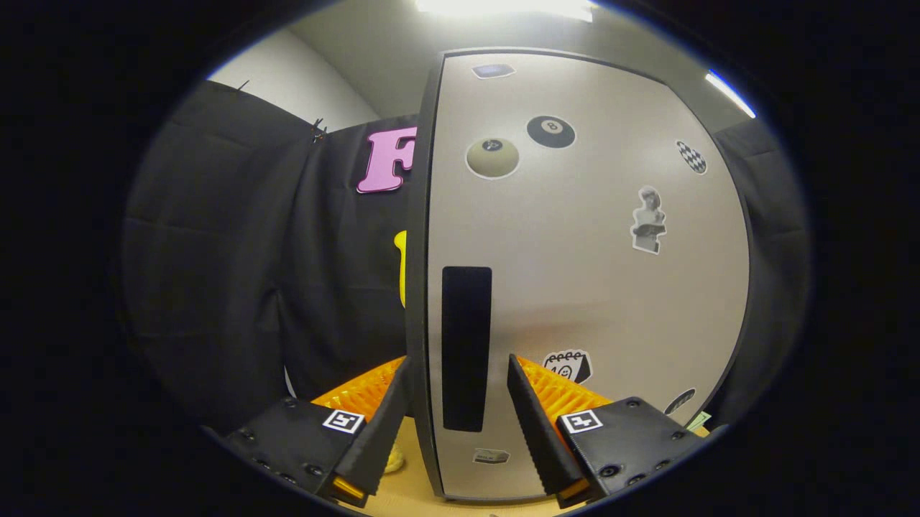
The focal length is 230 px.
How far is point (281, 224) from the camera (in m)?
0.735
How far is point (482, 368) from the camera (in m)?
0.148
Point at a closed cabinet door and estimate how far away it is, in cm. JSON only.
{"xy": [589, 287], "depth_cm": 14.2}
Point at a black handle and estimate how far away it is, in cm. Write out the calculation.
Position in the image: (466, 349)
Edges: (441, 348), (489, 349)
Apparent size = √((489 − 441)² + (349 − 348)²) = 48 px
Actual size ≈ 3.3 cm
Distance = focal length × actual size ÷ apparent size = 230 × 3.3 ÷ 48 = 15.8 cm
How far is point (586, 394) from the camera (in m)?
0.087
